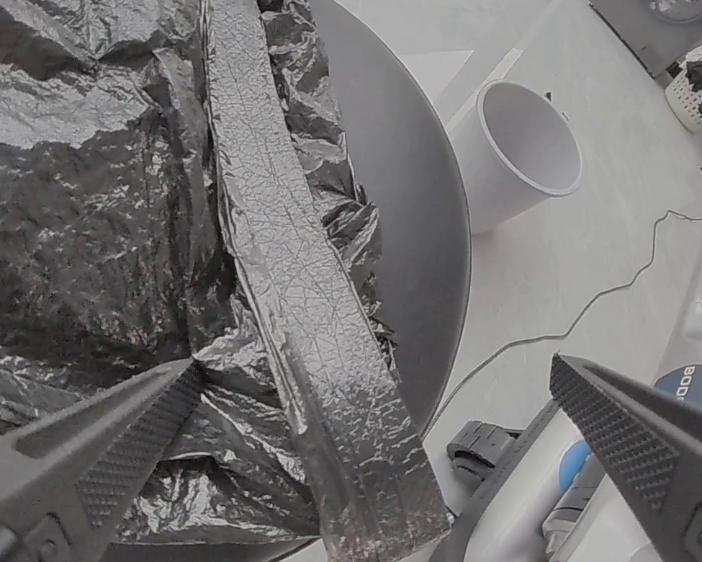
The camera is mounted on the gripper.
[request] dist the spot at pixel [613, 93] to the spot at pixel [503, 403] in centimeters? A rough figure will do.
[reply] 134 cm.
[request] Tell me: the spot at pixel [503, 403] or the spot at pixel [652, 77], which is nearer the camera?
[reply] The spot at pixel [503, 403].
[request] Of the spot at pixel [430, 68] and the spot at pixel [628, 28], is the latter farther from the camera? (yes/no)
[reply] Yes.
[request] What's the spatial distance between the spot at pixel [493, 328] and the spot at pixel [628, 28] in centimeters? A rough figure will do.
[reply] 190 cm.
